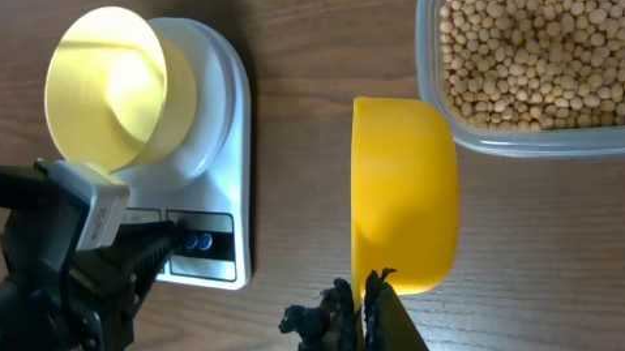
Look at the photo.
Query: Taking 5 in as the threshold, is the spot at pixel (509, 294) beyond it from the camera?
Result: Yes
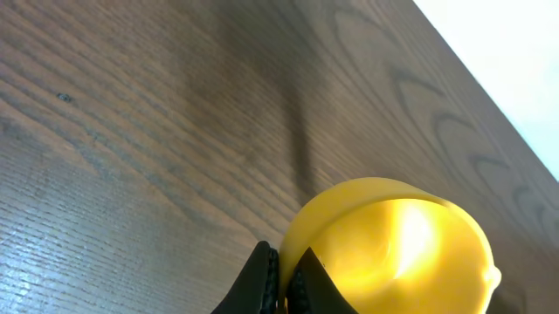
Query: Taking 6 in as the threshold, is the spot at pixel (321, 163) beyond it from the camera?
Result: Yes
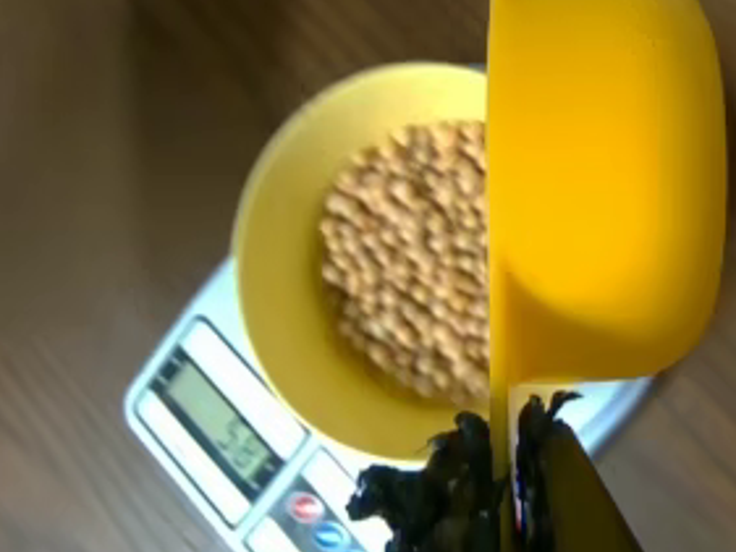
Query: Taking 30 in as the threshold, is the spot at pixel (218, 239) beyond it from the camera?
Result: No
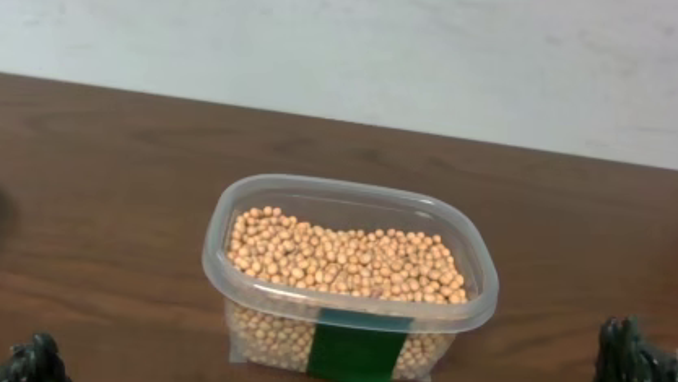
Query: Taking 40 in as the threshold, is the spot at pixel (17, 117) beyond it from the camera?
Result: No
